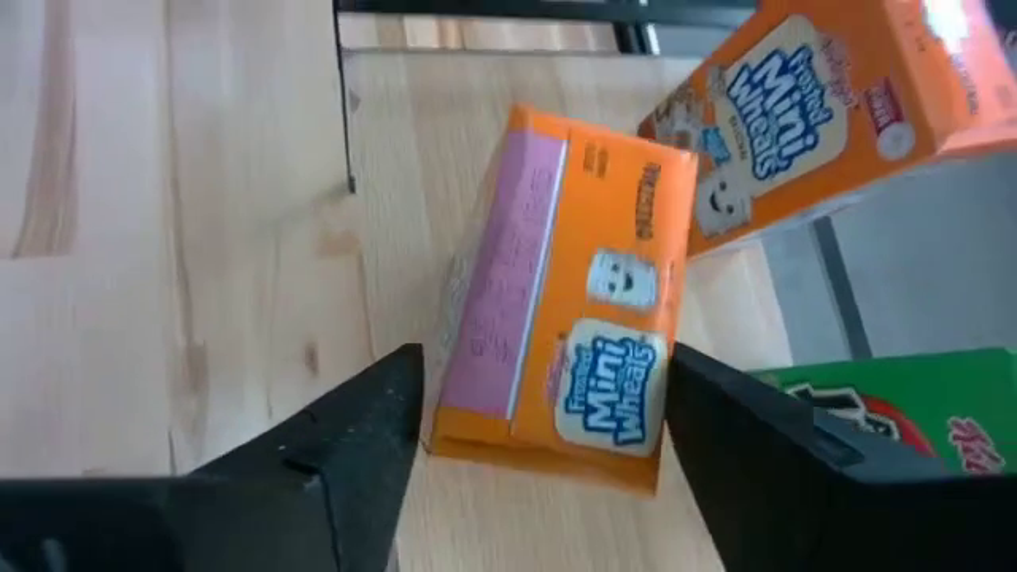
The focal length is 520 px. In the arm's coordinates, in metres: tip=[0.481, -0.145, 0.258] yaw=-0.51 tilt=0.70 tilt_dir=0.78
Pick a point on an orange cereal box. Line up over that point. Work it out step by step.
Orange cereal box: at (566, 302)
Spot straight below the gripper: (556, 371)
Error right in the image ~ -0.003 m
Error up in the image ~ 0.011 m
Image right, in the arm's axes = (cos(yaw), sin(yaw)) = (cos(-0.51), sin(-0.51)) = (0.873, -0.488)
Image up, in the arm's axes = (-sin(yaw), cos(yaw)) = (0.488, 0.873)
Move = error right * image right + error up * image up = -0.003 * (0.873, -0.488) + 0.011 * (0.488, 0.873) = (0.003, 0.011) m
Goal = tip + move = (0.481, -0.145) + (0.003, 0.011) = (0.484, -0.134) m
Distance to move = sqrt(0.003**2 + 0.011**2) = 0.011 m
Lined up before moving (within 0.02 m)? 0.011 < 0.02, so yes
